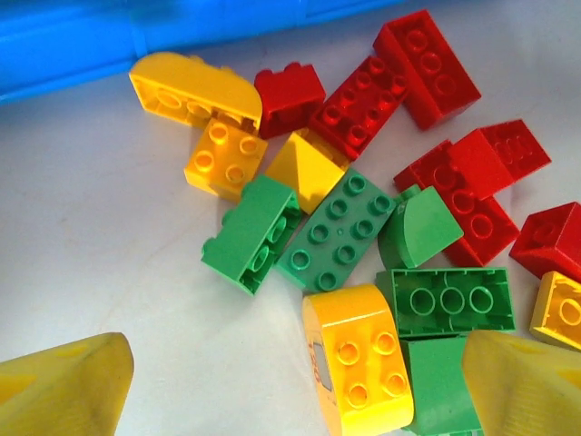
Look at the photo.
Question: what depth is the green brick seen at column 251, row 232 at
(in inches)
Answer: 6.0 inches.

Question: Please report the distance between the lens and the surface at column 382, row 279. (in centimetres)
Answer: 17.8 centimetres.

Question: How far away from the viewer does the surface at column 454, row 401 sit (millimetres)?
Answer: 152 millimetres.

